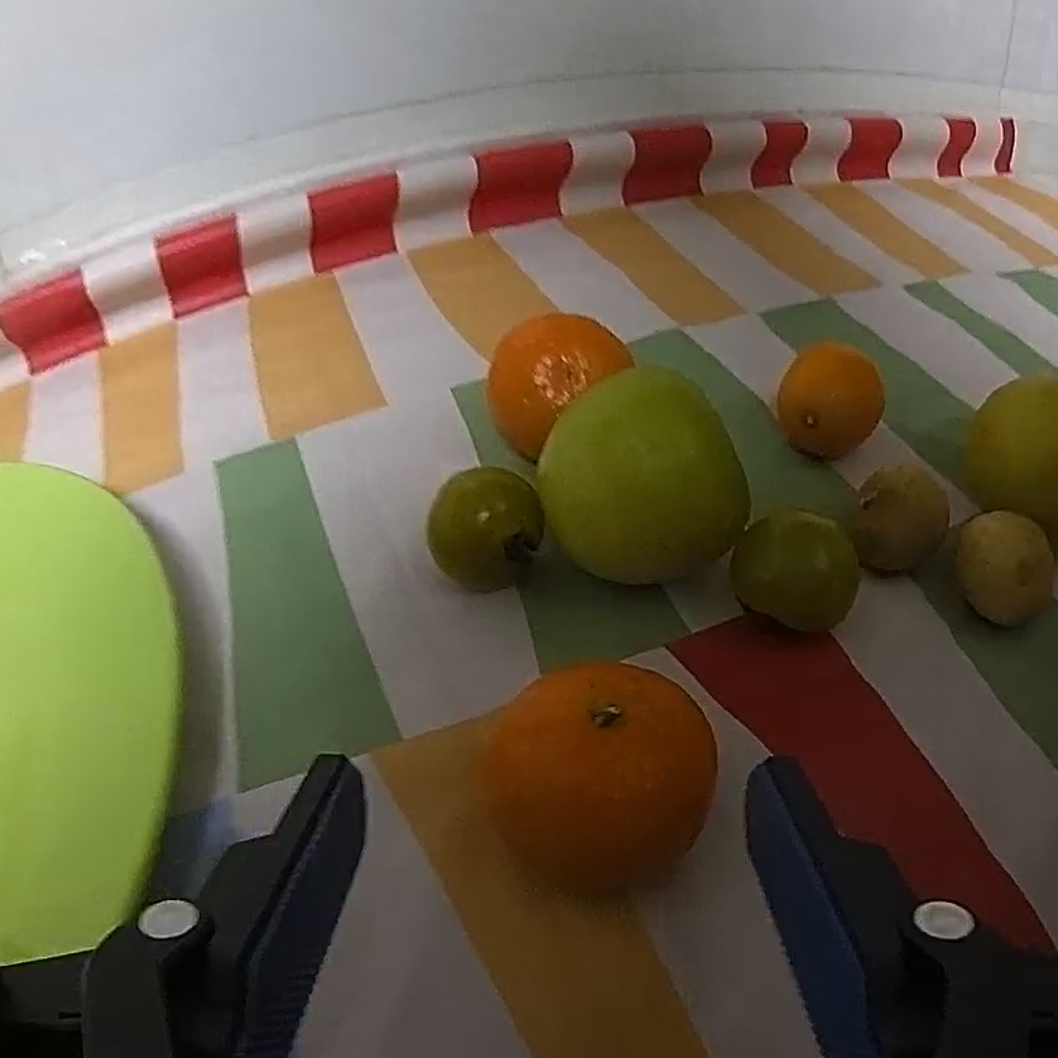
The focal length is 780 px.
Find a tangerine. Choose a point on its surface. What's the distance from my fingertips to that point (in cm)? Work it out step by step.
Where the fingertips would meet: at (552, 774), depth ≈ 13.1 cm
Tangerine: at (601, 759), depth ≈ 12.2 cm
Forward = object depth - fingertip depth = 12.2 - 13.1 = -0.9 cm
Right of the fingertips ≈ 0.8 cm
Down from the fingertips ≈ -0.5 cm
Total distance = √(forward² + right² + down²) = √((-0.9)² + 0.8² + (-0.5)²) = 1.3 cm
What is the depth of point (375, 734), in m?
0.16
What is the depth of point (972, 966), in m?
0.06
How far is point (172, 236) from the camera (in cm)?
26.2
